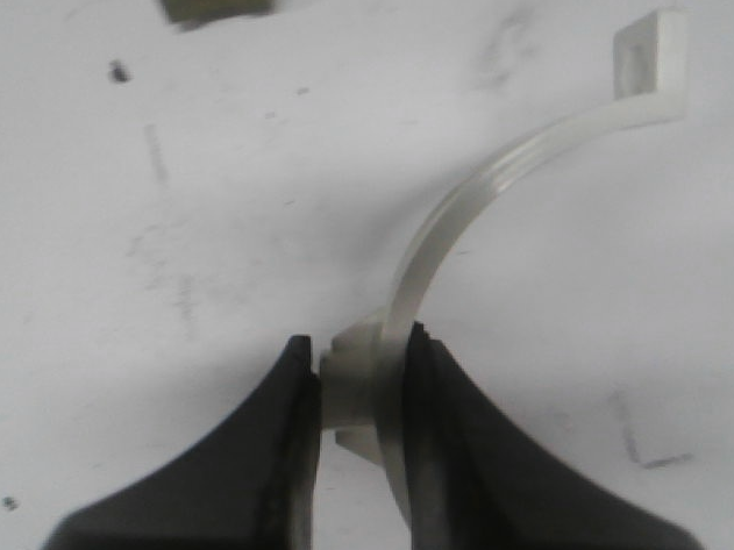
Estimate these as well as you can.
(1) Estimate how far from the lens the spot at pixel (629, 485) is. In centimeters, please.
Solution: 19.6
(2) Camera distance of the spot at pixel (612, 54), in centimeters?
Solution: 19.0
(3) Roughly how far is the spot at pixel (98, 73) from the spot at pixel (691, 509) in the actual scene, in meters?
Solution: 0.246
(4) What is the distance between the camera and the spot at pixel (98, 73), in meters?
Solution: 0.188
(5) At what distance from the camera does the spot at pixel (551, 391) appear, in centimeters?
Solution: 19.5
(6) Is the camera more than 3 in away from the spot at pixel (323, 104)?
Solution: yes
